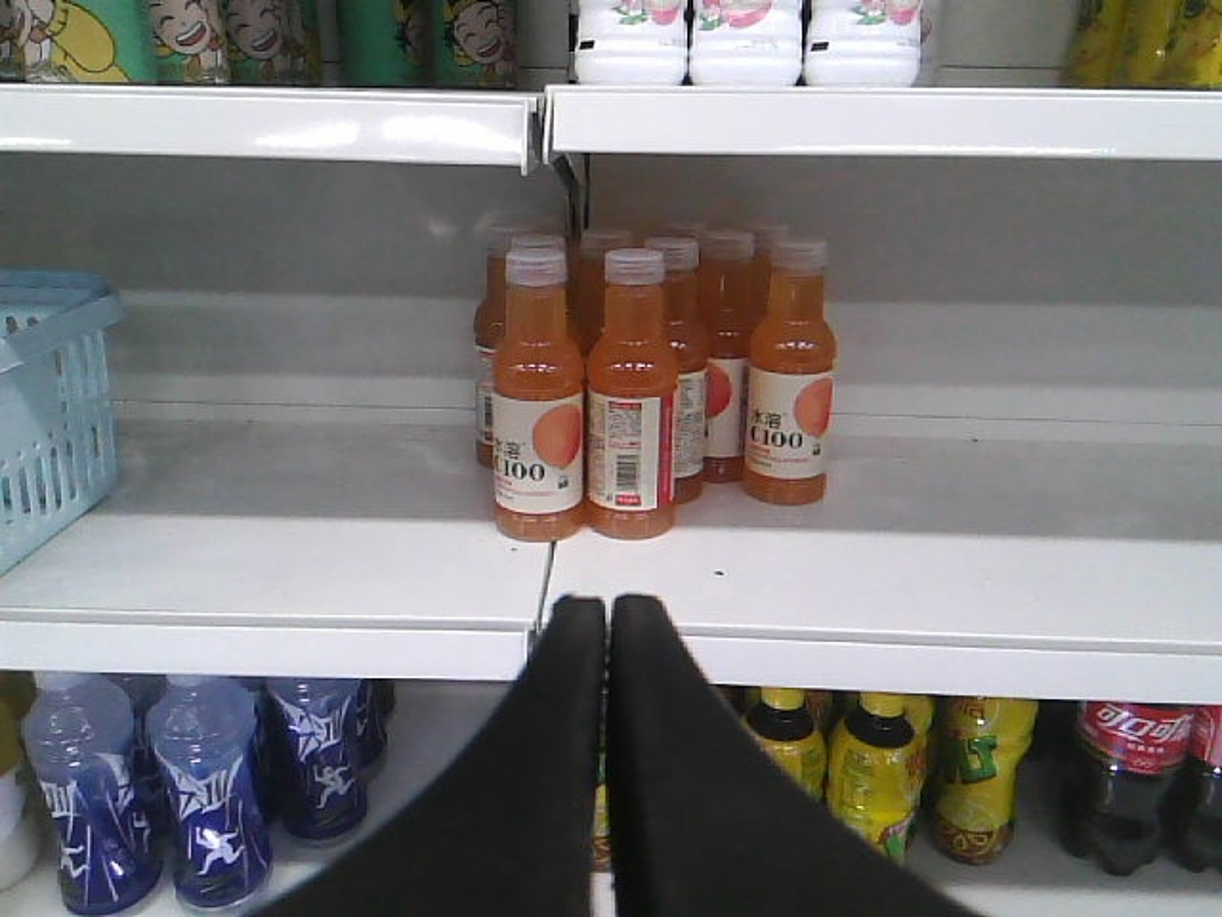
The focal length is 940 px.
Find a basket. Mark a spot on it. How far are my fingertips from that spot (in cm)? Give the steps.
Where the fingertips would meet: pixel (606, 665), depth ~ 12.0 cm
Basket: pixel (58, 415), depth ~ 63.7 cm
Forward = object depth - fingertip depth = 63.7 - 12.0 = 51.7 cm
Right of the fingertips ~ -36.6 cm
Down from the fingertips ~ -4.0 cm
Distance = sqrt(forward**2 + right**2 + down**2) = sqrt(51.7**2 + (-36.6)**2 + (-4.0)**2) = 63.5 cm
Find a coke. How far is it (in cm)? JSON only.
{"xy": [1131, 746], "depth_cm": 71.6}
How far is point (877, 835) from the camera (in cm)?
66.5
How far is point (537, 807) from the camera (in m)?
0.072
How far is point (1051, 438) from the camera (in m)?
0.854
